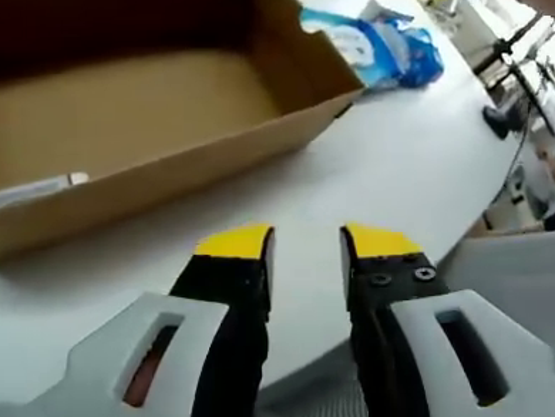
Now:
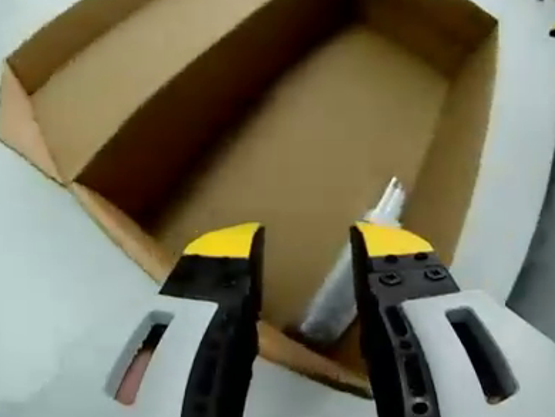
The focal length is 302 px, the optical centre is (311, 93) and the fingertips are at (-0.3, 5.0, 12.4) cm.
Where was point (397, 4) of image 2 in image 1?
[273, 38]
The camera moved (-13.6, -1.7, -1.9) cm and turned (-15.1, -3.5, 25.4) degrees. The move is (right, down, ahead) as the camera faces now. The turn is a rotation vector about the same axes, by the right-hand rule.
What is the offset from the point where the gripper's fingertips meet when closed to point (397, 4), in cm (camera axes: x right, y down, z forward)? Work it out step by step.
Match in image 1: (273, 38)
Lens distortion: small
With the camera's turn undone = (273, 38) rotated by (15.1, 3.5, -25.4) degrees = (249, -27)
Shift in x = 249 - 397 = -148 px
Pixels from centre = 249 - 311 = -62 px
Depth = (focal length * move right - pixels from centre * move ahead) / shift = (302 * (-13.6) - (-62) * (-1.9)) / (-148) = (-4107.2 - 117.8) / (-148) = -4225 / (-148) = 28.5 cm
Right of the camera ≈ 8.7 cm
Down from the camera ≈ -8.9 cm
From the fingertips = (right, down, depth) - fingertips = (8.7, -8.9, 28.5) - (-0.3, 5.0, 12.4) = (9.0, -13.9, 16.1) cm
If I closed now, would that point be between the fingertips? no
